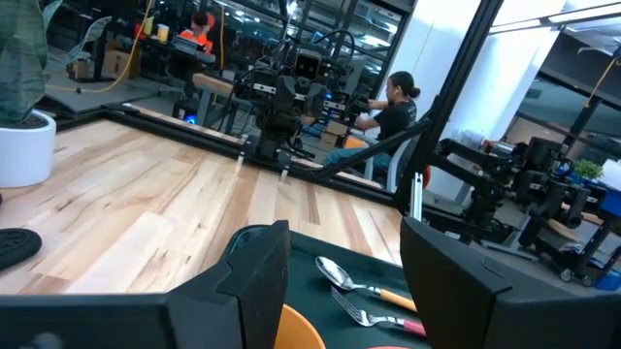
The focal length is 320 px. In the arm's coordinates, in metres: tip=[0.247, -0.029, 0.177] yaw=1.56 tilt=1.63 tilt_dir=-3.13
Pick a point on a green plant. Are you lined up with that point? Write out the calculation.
Green plant: pixel (24, 56)
Where the gripper would land if it went straight down: below the image
Error right in the image ≈ -0.320 m
Error up in the image ≈ 0.249 m
Image right, in the arm's axes = (cos(yaw), sin(yaw)) = (cos(1.56), sin(1.56)) = (0.011, 1.000)
Image up, in the arm's axes = (-sin(yaw), cos(yaw)) = (-1.000, 0.011)
Move = error right × image right + error up × image up = -0.320 × (0.011, 1.000) + 0.249 × (-1.000, 0.011) = (-0.253, -0.317) m
Target = tip + move = (0.247, -0.029) + (-0.253, -0.317) = (-0.006, -0.346) m
Distance to move = √((-0.253)² + (-0.317)²) = 0.406 m
Lined up (within 0.02 m)? 0.406 ≥ 0.02, so no
